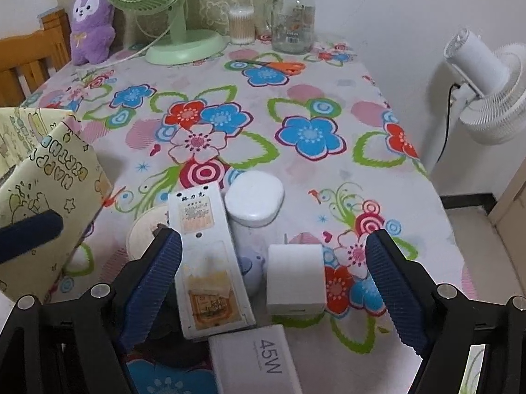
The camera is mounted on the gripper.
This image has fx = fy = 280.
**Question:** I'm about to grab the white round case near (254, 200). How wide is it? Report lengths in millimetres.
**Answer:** About 49 millimetres

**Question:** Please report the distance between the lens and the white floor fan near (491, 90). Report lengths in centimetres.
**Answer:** About 49.6 centimetres

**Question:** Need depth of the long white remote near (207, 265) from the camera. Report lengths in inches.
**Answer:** About 6.7 inches

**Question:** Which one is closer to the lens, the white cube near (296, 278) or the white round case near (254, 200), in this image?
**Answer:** The white cube

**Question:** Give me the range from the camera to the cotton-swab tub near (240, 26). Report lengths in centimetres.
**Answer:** About 54.6 centimetres

